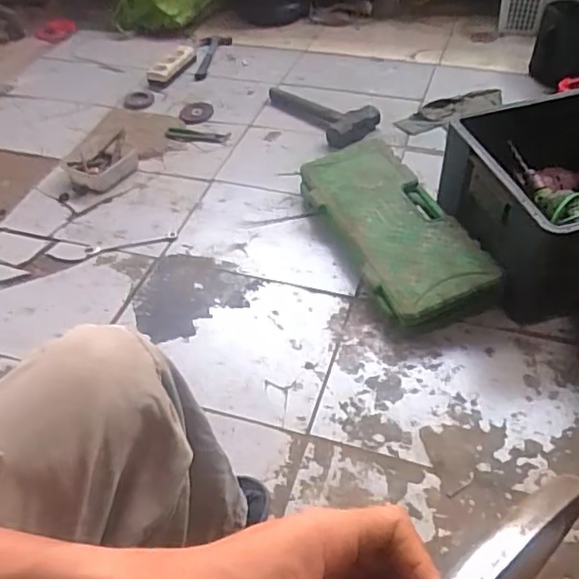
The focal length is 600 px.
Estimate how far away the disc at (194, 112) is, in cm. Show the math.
Edges: (178, 115), (213, 110)
Real span ≈ 9.5 cm
Span in the image = sqrt((213 - 178)^2 + (115 - 110)^2) = 35 px
Distance from the camera = focal length * real span / span in the image = 600 * 9.5 / 35 = 162.9 cm
